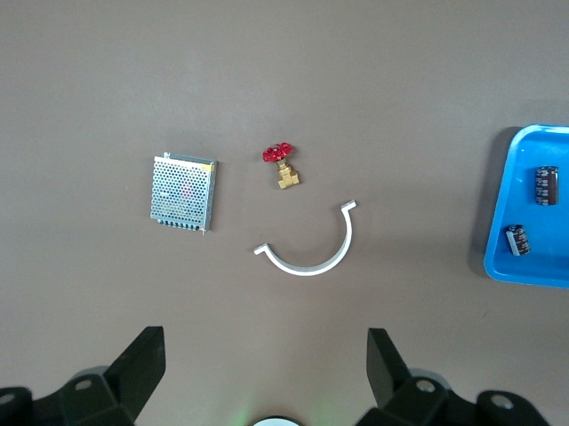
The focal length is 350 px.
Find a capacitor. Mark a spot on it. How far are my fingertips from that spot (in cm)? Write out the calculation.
Where the fingertips would meet: at (265, 346), depth ≈ 16.4 cm
Capacitor: at (545, 185), depth ≈ 56.0 cm
Forward = object depth - fingertip depth = 56.0 - 16.4 = 39.6 cm
Right of the fingertips ≈ 43.3 cm
Down from the fingertips ≈ -11.3 cm
Straight-line distance = √(forward² + right² + down²) = √(39.6² + 43.3² + (-11.3)²) = 59.8 cm
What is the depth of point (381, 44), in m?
0.56
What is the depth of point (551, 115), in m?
0.56
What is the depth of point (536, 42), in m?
0.54
